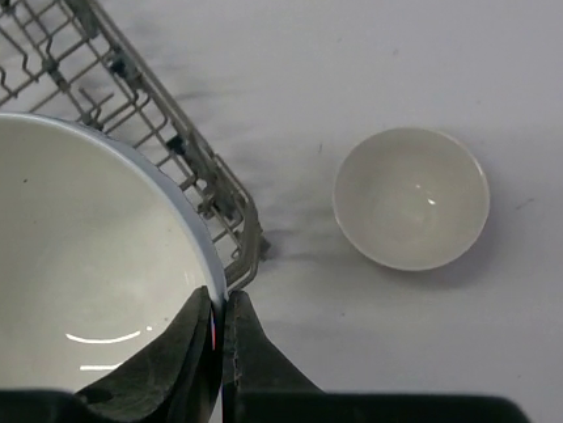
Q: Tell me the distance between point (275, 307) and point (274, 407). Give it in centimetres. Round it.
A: 42
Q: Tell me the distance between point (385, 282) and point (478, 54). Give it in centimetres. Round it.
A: 23
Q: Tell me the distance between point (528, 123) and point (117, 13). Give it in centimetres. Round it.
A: 42
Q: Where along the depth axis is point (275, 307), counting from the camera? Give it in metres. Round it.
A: 0.44
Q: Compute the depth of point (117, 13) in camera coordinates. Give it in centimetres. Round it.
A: 54
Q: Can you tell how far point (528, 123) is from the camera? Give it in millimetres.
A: 474
